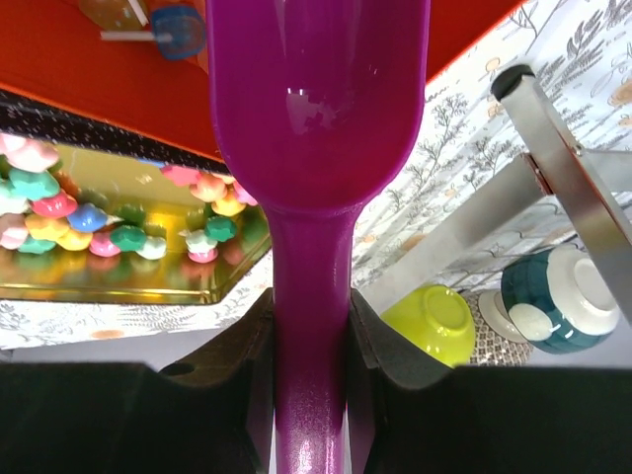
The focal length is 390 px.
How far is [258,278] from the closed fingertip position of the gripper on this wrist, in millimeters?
291

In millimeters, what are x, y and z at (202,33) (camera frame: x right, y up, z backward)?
(-47, 86, -159)

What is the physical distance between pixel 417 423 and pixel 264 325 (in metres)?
0.06

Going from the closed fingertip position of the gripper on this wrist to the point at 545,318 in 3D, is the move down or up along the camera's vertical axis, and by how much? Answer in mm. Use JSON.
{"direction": "down", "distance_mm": 54}

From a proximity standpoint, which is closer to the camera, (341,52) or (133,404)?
(133,404)

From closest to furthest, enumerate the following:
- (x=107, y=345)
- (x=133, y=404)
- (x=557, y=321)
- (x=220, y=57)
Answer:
(x=133, y=404) < (x=220, y=57) < (x=557, y=321) < (x=107, y=345)

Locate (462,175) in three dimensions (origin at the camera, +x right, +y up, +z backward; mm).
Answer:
(120, 55, -318)

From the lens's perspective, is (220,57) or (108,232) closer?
(220,57)

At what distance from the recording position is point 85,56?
0.14 meters

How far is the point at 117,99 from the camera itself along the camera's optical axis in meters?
0.14

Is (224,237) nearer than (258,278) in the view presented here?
Yes

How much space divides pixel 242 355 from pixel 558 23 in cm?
23.4

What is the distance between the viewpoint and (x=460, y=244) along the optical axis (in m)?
0.26

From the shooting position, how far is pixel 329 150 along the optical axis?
0.10 m

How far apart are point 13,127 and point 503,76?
9.53 inches

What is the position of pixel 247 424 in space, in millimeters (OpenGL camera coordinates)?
(-12, -33, -70)

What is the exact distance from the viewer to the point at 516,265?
40.4 cm

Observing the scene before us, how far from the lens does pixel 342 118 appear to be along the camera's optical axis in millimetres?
96

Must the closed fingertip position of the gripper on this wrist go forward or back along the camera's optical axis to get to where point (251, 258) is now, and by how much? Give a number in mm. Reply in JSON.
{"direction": "forward", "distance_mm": 124}

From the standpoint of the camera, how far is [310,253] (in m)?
0.10

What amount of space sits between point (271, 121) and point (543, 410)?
0.273 feet

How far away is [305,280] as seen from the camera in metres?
0.10

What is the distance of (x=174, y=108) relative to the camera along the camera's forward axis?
157mm

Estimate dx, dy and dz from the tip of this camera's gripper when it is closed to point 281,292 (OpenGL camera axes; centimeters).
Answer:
(-0.8, 0.5, 4.2)

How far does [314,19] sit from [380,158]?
0.118 feet

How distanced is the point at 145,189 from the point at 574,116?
0.991 ft

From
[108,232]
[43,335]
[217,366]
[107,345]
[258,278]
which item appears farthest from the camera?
[107,345]
